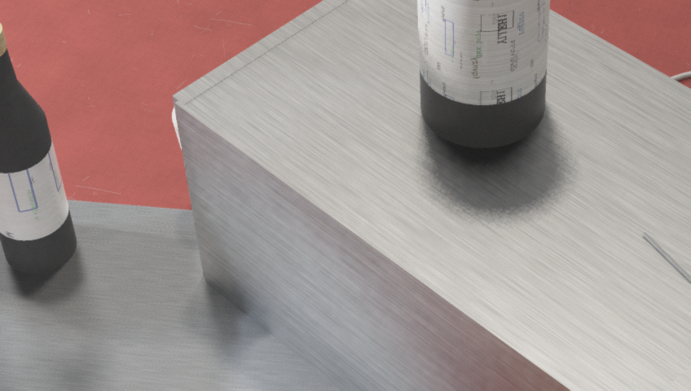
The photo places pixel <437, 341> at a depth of 1.071 meters.
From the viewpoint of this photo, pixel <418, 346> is 1.095 meters away.
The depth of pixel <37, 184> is 1.268 meters.
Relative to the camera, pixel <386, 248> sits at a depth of 1.066 meters.
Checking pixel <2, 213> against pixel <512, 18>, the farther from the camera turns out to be pixel <2, 213>.
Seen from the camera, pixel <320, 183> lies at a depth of 1.112 meters.
